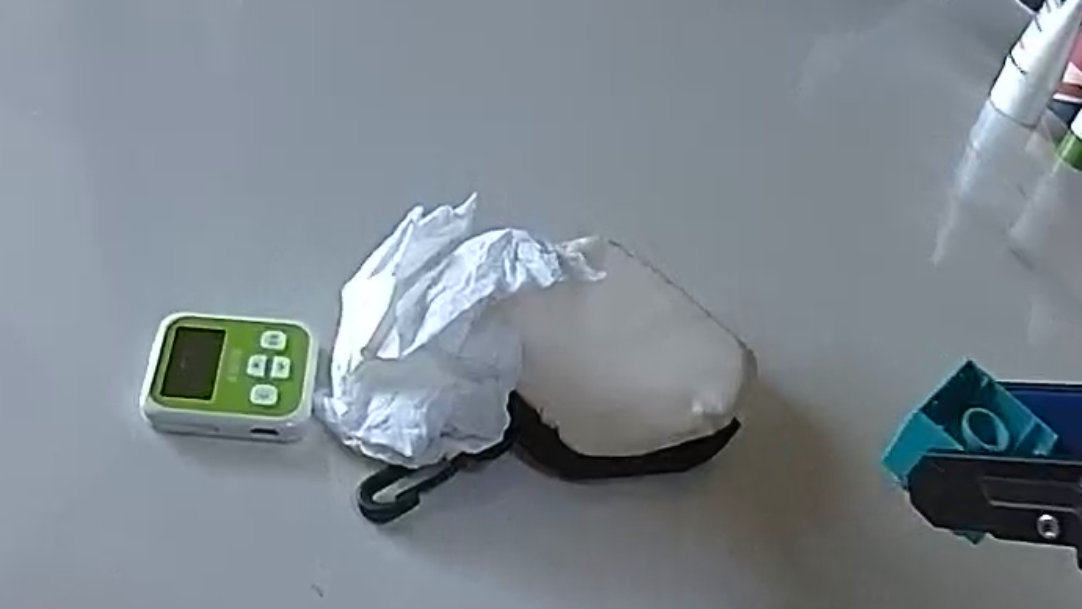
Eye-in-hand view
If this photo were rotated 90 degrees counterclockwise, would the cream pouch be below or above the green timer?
above
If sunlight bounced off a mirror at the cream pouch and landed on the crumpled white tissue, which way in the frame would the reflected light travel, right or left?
left
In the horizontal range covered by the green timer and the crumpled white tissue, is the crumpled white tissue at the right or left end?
right
